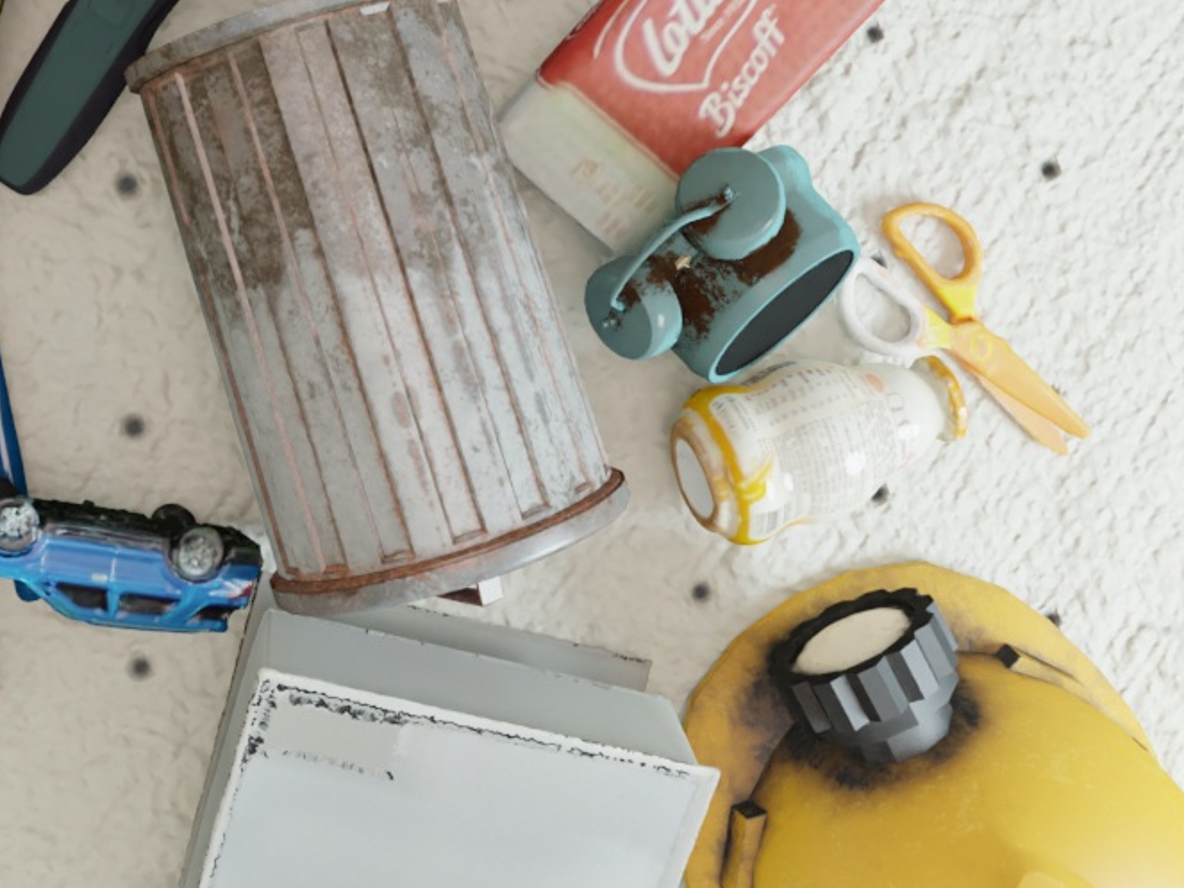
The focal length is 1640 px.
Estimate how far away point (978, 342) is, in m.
0.66
